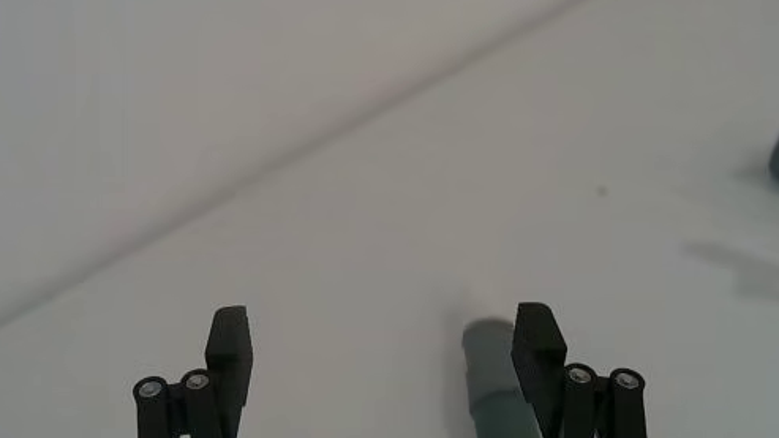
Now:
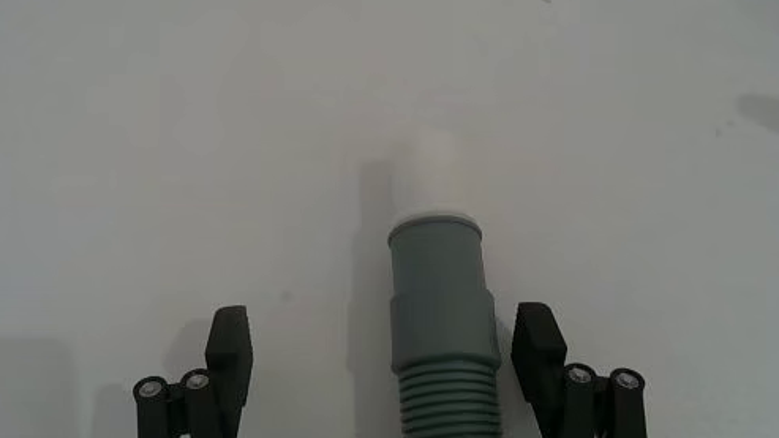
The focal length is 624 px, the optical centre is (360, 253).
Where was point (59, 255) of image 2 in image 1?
[254, 378]
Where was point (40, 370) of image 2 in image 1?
out of view
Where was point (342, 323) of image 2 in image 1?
[435, 401]
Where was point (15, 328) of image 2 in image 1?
hidden
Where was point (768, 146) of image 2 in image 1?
[705, 272]
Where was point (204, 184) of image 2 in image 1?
[342, 330]
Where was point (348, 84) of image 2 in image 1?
[428, 265]
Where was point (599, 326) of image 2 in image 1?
hidden
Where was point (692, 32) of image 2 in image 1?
[647, 211]
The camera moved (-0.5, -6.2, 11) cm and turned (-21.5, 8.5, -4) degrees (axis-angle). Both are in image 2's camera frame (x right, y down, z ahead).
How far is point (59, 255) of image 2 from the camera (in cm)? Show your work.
Same point in image 1: (254, 378)
Lens distortion: small
With the camera's turn undone = (254, 378) rotated by (21.5, -8.5, 4) degrees = (154, 130)
Shift in y = 130 - 255 = -125 px
Pixels from centre = 130 - 253 = -123 px
Depth = (focal length * move down - pixels from centre * move ahead) / shift = (624 * (-6.2) - (-123) * 11) / (-125) = (-3868.8 - (-1353)) / (-125) = -2515.8 / (-125) = 20.1 cm
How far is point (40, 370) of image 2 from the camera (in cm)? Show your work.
Same point in image 1: out of view, so can't triangulate
Depth ≈ 18.3 cm
